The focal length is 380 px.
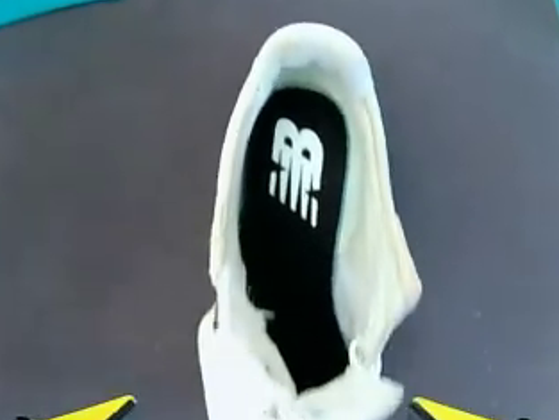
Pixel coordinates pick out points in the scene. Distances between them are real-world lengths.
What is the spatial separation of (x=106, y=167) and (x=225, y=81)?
0.106 m

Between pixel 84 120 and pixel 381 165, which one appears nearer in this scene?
pixel 381 165

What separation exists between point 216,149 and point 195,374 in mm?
159

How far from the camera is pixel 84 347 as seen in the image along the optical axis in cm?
24.3

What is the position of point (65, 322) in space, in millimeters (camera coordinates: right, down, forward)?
(-164, 81, 244)

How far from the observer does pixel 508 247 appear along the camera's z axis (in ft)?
0.830

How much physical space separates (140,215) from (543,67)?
1.203 feet

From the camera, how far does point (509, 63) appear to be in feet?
0.870

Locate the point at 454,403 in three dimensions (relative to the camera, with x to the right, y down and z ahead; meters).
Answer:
(0.139, 0.146, 0.243)

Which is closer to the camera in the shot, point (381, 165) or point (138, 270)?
point (381, 165)

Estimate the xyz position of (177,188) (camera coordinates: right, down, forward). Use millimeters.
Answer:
(-70, -16, 253)

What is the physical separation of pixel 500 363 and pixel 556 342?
64 millimetres

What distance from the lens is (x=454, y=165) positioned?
25.7 cm

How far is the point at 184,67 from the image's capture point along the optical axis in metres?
0.260

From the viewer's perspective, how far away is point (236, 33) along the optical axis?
262 millimetres

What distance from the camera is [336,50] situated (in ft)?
0.472

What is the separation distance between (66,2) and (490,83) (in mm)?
362

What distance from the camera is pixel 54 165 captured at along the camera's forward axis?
25.3cm

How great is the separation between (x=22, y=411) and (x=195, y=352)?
18.2cm

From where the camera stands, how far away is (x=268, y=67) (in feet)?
0.508
